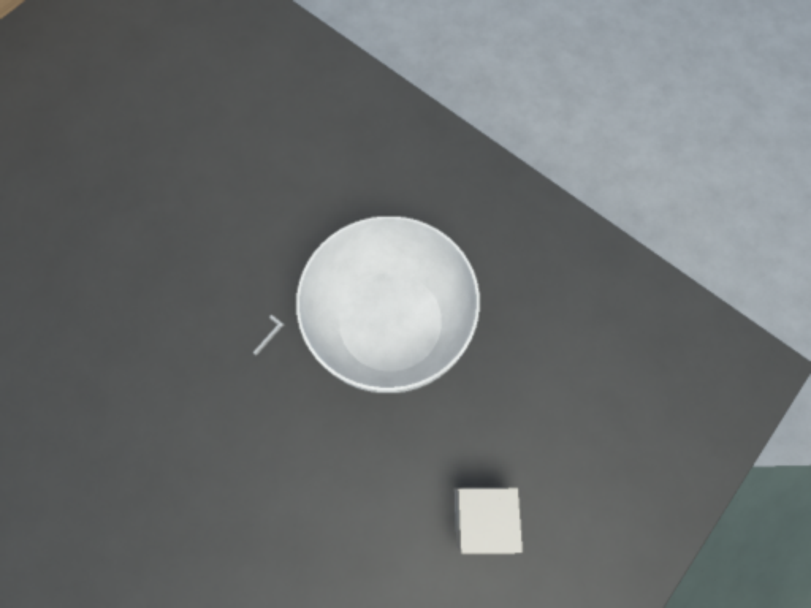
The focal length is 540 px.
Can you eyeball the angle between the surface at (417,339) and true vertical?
90°
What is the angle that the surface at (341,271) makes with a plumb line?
31°
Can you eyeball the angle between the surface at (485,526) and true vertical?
90°
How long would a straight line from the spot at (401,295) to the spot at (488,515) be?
8.9 inches
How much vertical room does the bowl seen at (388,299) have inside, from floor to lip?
2.8 inches
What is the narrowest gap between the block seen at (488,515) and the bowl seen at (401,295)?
3.6 inches
